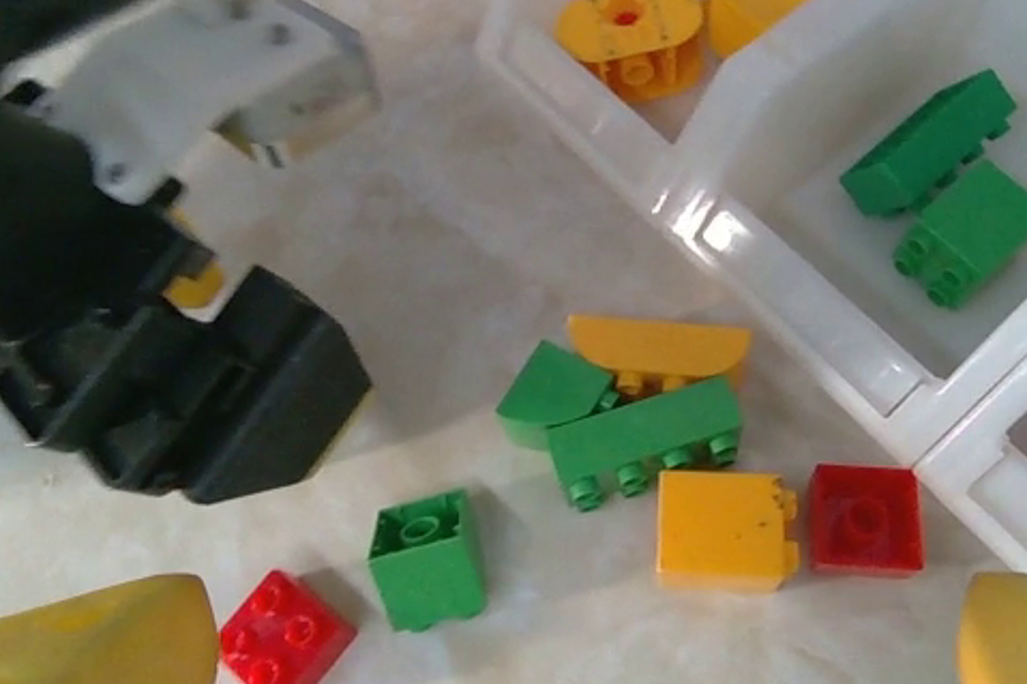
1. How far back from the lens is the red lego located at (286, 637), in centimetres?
26.6
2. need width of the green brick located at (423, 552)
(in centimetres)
3.4
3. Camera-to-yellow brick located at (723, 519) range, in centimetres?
26.1
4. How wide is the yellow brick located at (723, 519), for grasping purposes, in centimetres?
3.9
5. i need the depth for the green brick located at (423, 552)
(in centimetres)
26.6
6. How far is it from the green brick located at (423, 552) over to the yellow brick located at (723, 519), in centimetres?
9.5
